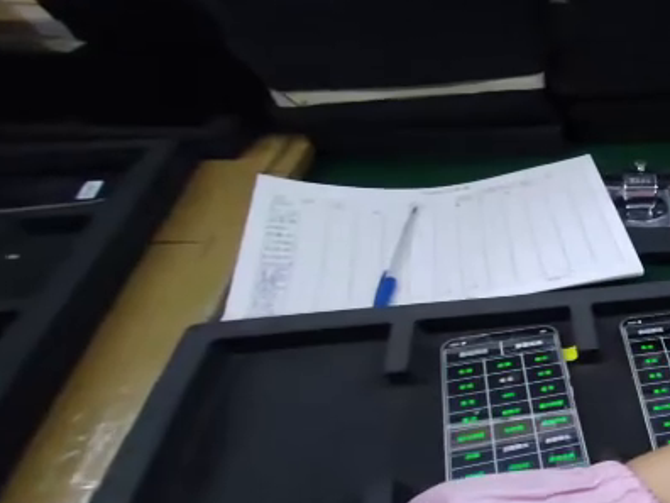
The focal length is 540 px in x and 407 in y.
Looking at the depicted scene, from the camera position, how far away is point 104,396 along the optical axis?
0.446 metres

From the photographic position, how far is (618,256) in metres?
0.392

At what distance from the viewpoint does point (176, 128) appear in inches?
25.08

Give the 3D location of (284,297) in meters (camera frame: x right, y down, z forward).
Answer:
(-0.034, 0.045, 0.500)

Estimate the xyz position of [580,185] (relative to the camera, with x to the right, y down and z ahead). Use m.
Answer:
(0.190, -0.085, 0.477)

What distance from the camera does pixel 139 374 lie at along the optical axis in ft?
1.457

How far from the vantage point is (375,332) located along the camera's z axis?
41.2 cm

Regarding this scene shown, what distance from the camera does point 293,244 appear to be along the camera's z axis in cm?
54.1

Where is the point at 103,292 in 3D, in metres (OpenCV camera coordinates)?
(-0.133, 0.039, 0.513)

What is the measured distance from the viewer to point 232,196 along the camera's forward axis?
2.011 ft

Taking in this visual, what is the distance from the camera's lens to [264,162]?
25.55 inches

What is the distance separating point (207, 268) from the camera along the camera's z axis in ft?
1.726
